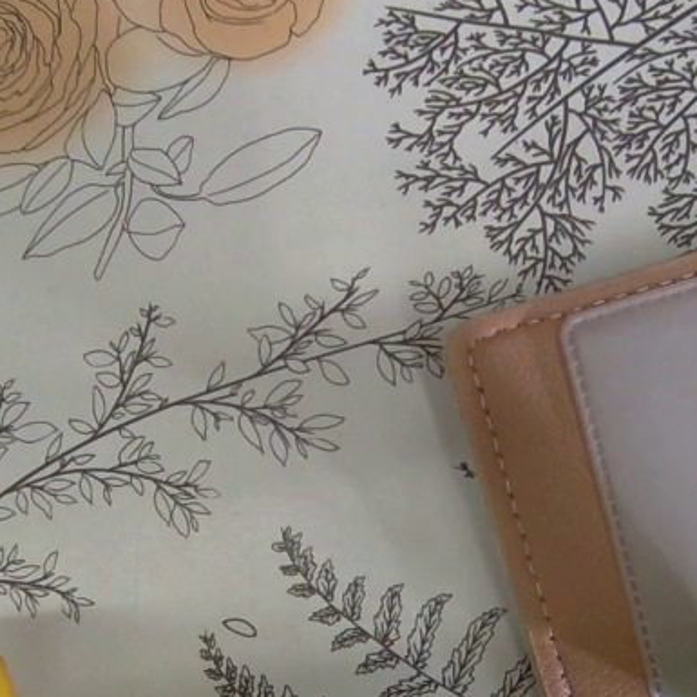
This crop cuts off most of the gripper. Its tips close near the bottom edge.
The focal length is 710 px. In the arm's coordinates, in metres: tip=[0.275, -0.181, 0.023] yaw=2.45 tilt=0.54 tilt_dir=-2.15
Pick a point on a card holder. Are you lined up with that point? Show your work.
Card holder: pixel (696, 424)
Spot straight below the gripper: (368, 664)
Gap right in the picture ~ 0.046 m
Gap up in the picture ~ 0.034 m
Picture right, in the arm's axes = (cos(yaw), sin(yaw)) = (cos(2.45), sin(2.45)) = (-0.770, 0.638)
Picture up, in the arm's axes = (-sin(yaw), cos(yaw)) = (-0.638, -0.770)
Move = gap right * picture right + gap up * picture up = 0.046 * (-0.770, 0.638) + 0.034 * (-0.638, -0.770) = (-0.057, 0.003) m
Goal = tip + move = (0.275, -0.181) + (-0.057, 0.003) = (0.218, -0.178) m
Length of the move = sqrt((-0.057)**2 + 0.003**2) = 0.057 m
Lined up (within 0.02 m)? 0.057 >= 0.02, so no
